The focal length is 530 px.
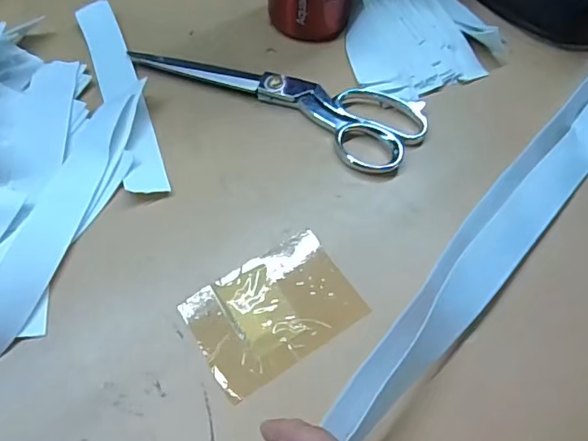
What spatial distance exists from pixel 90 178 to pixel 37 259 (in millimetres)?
69

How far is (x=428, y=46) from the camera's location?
44.5cm

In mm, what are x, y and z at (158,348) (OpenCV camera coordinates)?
(-81, 76, 313)

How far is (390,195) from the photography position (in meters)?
0.375

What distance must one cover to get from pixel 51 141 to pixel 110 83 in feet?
0.236

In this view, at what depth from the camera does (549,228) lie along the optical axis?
36.7cm

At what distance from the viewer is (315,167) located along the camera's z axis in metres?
0.389

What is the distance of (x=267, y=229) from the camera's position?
35.9 cm

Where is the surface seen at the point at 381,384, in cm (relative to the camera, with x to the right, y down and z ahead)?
(4.4, 8.2, 26.6)

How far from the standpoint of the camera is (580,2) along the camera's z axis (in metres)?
0.467

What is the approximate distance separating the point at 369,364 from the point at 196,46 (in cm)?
31.3

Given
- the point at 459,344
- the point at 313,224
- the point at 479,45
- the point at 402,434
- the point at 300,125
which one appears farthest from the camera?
the point at 479,45

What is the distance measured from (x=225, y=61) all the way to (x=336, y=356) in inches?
10.53

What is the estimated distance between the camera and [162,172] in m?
0.377

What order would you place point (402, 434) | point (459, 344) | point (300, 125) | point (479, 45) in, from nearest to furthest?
point (402, 434) → point (459, 344) → point (300, 125) → point (479, 45)

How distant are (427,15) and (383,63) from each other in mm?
65

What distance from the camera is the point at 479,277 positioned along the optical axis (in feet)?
1.076

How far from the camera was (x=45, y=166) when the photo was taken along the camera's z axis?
0.364 meters

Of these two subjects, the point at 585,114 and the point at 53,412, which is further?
the point at 585,114

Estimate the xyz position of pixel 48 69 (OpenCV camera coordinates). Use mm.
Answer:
(-194, -119, 413)

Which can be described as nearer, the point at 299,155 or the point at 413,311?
the point at 413,311

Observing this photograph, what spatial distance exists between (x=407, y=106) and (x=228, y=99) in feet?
0.464

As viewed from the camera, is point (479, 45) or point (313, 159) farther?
point (479, 45)
